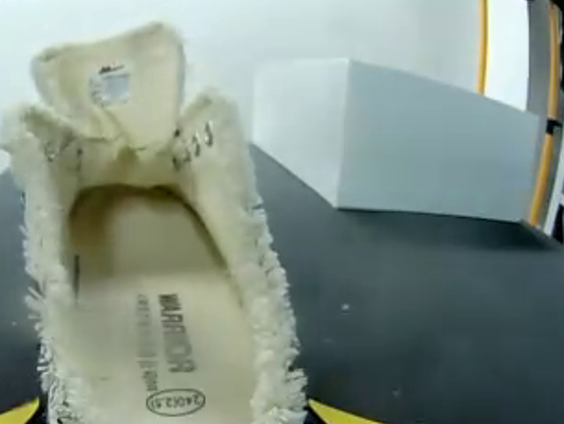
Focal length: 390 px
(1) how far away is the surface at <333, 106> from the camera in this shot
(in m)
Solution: About 0.374 metres.
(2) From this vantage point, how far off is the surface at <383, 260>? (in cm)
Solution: 27.8 centimetres from the camera.
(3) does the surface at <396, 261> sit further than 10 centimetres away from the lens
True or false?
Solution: true
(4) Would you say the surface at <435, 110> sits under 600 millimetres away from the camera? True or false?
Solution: true
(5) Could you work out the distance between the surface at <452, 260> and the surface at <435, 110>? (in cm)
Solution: Roughly 15.9 centimetres in a straight line.
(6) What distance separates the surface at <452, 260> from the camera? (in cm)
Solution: 30.0 centimetres.
